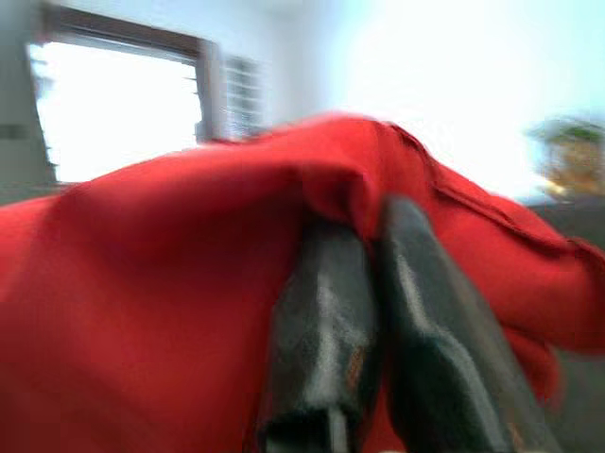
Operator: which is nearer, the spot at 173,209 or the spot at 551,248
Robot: spot at 173,209
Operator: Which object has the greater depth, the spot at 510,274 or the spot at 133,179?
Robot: spot at 510,274
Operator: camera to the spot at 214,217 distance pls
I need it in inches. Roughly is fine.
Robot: 3
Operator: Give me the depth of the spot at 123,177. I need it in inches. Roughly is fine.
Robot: 3
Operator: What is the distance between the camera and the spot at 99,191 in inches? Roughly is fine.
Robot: 3
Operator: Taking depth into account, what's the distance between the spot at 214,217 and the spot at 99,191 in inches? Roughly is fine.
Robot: 1
